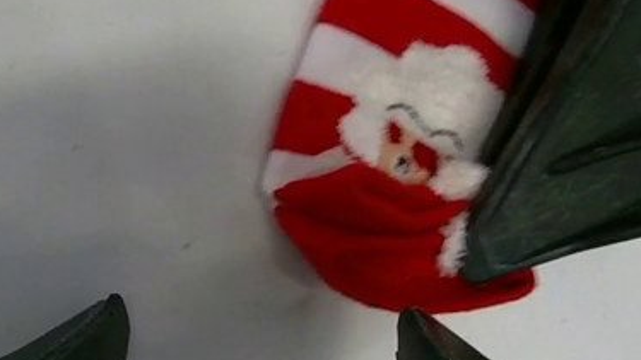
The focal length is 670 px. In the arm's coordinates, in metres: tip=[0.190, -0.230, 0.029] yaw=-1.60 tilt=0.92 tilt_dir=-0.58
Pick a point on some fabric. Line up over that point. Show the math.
Fabric: at (375, 176)
Spot straight below the gripper: (213, 300)
Gap right in the picture ≈ 0.031 m
Gap up in the picture ≈ 0.032 m
Picture right, in the arm's axes = (cos(yaw), sin(yaw)) = (cos(-1.60), sin(-1.60)) = (-0.029, -1.000)
Picture up, in the arm's axes = (-sin(yaw), cos(yaw)) = (1.000, -0.029)
Move = gap right * picture right + gap up * picture up = 0.031 * (-0.029, -1.000) + 0.032 * (1.000, -0.029) = (0.031, -0.032) m
New position = tip + move = (0.190, -0.230) + (0.031, -0.032) = (0.221, -0.262) m
Distance to move = sqrt(0.031^2 + (-0.032)^2) = 0.045 m
Lined up already (within 0.02 m)? 0.045 >= 0.02, so no
